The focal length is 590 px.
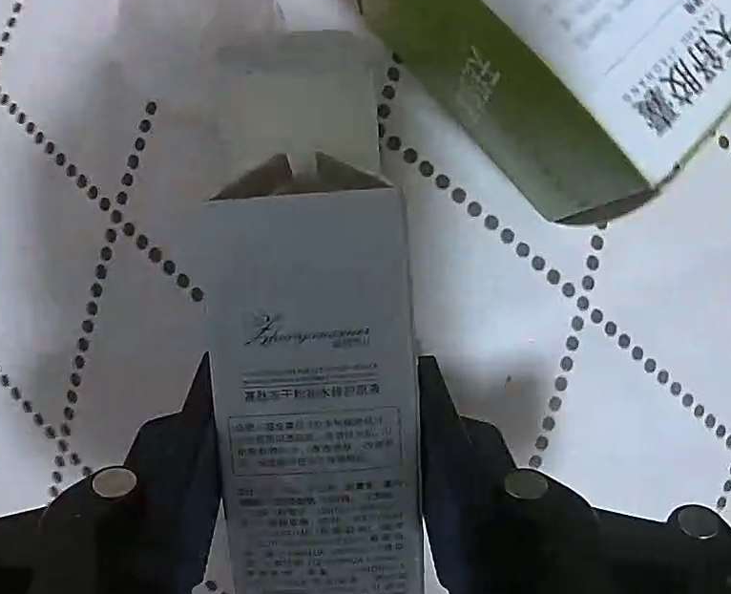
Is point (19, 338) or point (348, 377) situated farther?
point (19, 338)

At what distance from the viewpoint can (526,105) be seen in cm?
9.5

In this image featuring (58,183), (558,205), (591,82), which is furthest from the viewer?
(58,183)

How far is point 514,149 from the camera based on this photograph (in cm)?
11.5

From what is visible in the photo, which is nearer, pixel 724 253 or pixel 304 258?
pixel 304 258

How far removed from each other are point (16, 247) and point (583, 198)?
5.46 inches

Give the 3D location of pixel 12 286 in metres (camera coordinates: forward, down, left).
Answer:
(0.139, -0.001, 0.094)

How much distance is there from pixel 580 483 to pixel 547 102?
0.092 m

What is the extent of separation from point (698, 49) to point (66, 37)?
15.2 centimetres

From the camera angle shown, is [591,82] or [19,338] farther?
[19,338]

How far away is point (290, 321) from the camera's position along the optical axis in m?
0.093

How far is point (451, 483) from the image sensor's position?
0.080 meters

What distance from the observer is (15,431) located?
0.139 meters

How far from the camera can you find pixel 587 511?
73 mm

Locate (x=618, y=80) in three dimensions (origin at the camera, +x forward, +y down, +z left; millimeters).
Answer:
(77, -31, -38)

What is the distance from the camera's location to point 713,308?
13.0 cm

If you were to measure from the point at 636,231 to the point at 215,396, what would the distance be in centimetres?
10.1

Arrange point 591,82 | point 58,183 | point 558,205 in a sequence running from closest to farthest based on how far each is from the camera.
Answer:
point 591,82, point 558,205, point 58,183

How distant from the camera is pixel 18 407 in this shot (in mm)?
139

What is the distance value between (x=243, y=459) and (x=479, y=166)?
0.271ft

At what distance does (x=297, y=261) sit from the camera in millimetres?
92

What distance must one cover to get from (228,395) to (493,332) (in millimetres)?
65

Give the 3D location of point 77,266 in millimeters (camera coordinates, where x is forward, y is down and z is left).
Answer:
(137, -6, 73)
